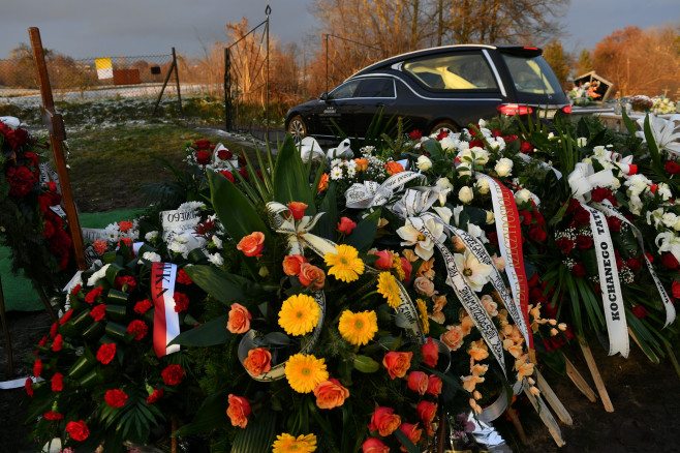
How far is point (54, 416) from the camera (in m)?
1.40
